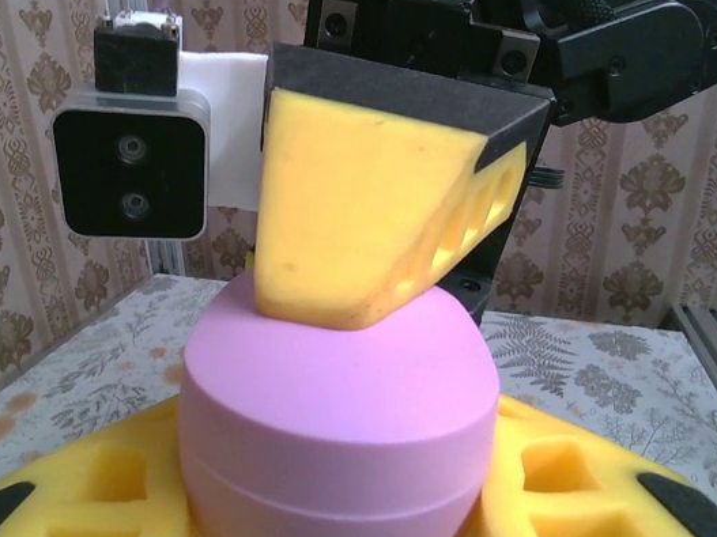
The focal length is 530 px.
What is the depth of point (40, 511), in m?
0.056
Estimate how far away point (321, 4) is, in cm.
13.8
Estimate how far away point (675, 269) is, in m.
0.642
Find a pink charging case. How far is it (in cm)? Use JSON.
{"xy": [340, 441], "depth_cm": 5.0}
